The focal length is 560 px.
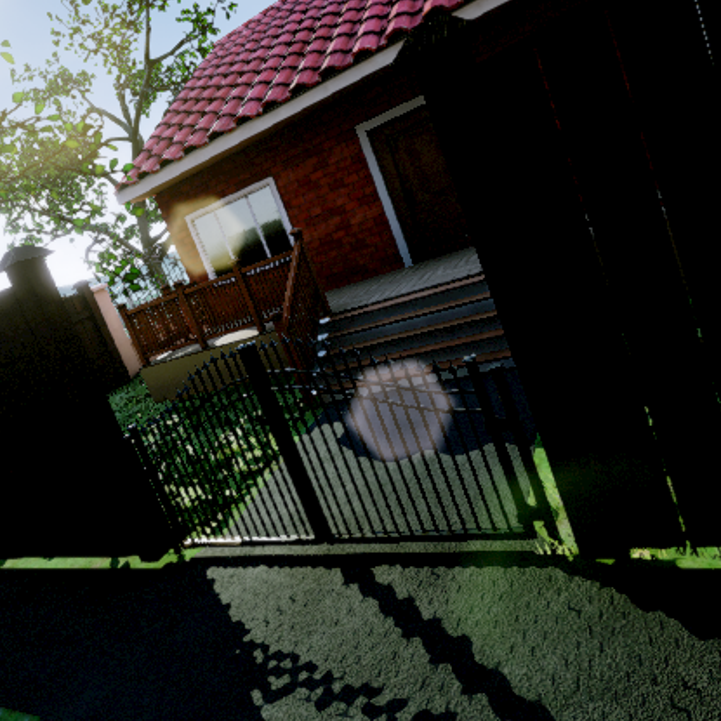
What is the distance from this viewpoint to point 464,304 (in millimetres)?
6051

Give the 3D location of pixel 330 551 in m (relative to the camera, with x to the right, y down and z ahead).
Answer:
(-0.22, 1.25, 3.84)

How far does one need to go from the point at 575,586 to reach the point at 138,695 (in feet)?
7.89

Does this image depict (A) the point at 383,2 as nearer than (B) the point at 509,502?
No

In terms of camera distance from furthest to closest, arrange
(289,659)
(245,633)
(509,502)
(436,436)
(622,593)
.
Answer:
(436,436)
(509,502)
(245,633)
(289,659)
(622,593)

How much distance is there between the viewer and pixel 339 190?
334 inches

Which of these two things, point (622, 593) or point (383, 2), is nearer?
point (622, 593)

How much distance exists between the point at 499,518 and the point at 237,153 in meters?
7.43

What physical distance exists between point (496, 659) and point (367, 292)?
549cm

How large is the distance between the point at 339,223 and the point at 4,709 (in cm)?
713

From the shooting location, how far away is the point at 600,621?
272 centimetres

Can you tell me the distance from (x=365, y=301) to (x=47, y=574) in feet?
14.8

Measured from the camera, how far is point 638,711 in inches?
91.0

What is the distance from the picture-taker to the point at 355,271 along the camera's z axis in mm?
8951

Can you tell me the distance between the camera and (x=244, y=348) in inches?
136

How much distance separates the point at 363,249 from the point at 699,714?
726 cm

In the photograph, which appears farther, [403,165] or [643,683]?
[403,165]

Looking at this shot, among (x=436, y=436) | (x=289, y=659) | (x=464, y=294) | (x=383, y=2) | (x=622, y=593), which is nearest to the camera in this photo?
(x=622, y=593)

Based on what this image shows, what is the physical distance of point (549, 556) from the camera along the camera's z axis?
3182 mm

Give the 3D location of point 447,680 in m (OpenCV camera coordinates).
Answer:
(0.36, 1.39, 2.67)

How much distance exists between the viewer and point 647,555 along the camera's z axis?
9.79 feet

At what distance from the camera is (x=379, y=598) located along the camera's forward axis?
10.8 feet

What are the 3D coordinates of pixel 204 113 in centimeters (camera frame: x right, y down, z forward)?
(-269, -426, 894)
